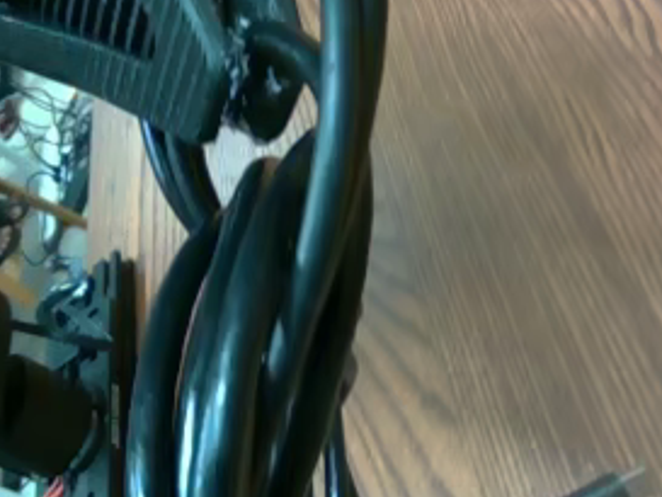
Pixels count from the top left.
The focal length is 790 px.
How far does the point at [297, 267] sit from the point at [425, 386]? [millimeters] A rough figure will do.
Around 306 mm

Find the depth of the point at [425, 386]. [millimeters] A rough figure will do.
Around 379 mm

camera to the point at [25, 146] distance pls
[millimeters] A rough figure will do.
Around 3073 mm

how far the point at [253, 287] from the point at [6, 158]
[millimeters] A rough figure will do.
Around 3297 mm

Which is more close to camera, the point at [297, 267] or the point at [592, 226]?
The point at [297, 267]

